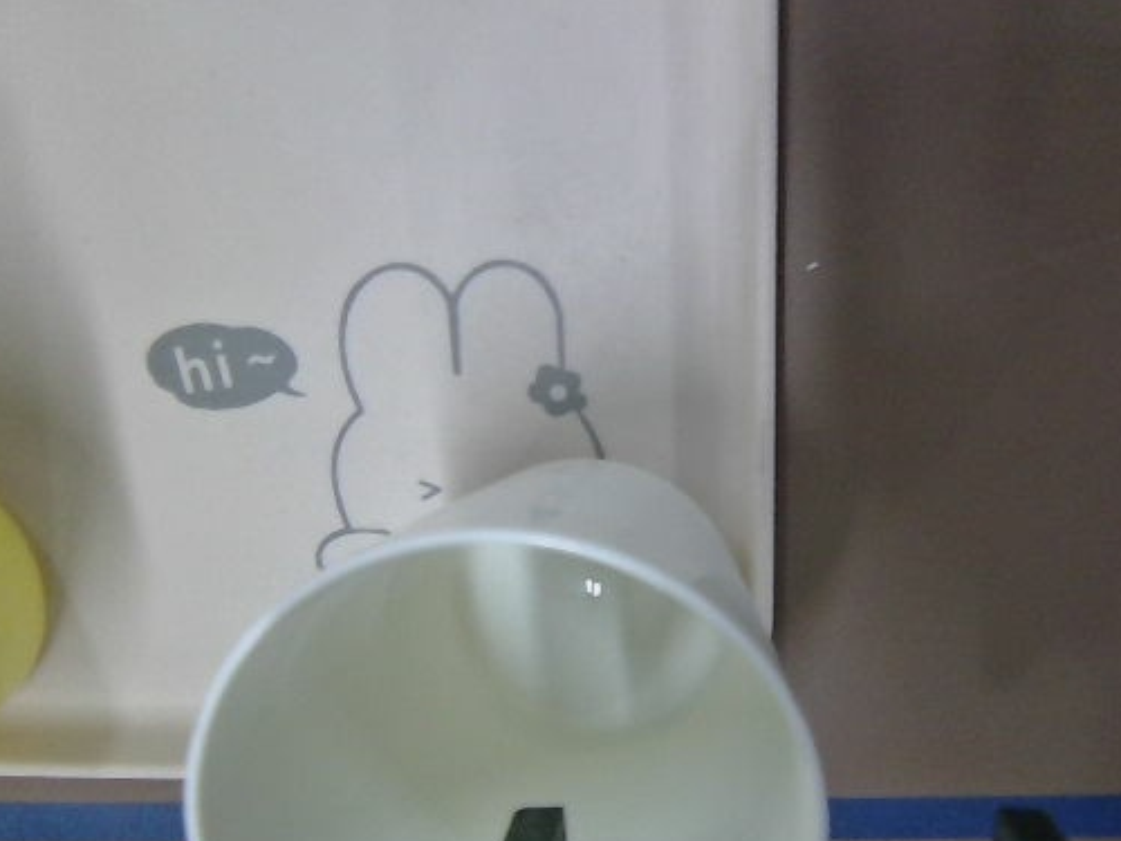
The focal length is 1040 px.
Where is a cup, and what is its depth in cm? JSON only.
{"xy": [550, 644], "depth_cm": 20.8}
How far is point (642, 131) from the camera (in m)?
0.18
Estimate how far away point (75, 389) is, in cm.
19.7
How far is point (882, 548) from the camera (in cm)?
20.3
